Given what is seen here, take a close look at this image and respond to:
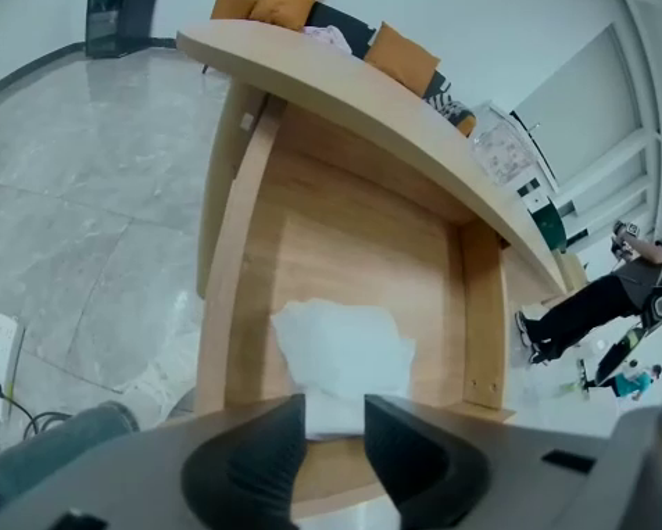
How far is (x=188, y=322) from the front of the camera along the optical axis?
0.408 meters

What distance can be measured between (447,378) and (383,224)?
0.224 m

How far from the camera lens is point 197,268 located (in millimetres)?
377

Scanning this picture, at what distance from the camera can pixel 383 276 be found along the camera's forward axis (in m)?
0.229

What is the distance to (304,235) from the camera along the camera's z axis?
0.202 m

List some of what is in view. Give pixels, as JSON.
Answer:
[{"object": "cloth", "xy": [340, 347]}]

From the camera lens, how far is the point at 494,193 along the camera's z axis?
0.246 metres

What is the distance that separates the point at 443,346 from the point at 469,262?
14.2 cm

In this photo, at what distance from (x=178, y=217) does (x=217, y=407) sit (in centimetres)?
58.9

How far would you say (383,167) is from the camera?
0.242 meters

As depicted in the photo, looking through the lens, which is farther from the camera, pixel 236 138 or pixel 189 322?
pixel 189 322

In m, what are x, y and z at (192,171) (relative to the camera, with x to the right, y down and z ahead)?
(-0.446, -0.313, 0.596)

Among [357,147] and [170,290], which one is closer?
[357,147]

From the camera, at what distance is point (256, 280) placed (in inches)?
6.72

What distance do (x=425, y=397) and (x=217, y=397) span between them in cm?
23.4

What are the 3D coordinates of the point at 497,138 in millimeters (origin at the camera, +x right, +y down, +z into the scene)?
(261, -214, 259)

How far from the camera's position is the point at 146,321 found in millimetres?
370

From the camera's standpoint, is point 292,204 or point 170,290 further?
point 170,290
